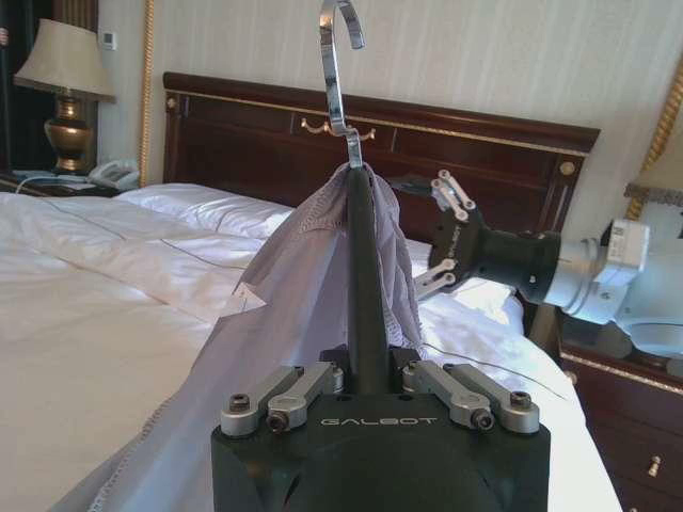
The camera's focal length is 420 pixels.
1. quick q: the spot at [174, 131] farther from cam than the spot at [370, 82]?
Yes
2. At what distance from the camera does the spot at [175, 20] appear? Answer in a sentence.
The depth is 2.10 m.
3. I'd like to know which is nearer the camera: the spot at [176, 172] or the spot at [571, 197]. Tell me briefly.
The spot at [571, 197], I think.
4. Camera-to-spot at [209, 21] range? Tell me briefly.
Approximately 2.02 m.
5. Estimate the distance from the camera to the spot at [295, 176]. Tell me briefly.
About 1.94 m from the camera.
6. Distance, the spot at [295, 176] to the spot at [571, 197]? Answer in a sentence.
That's roughly 1.14 m.
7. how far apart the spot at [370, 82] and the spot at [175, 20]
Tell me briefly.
Around 1.11 m, point to point.
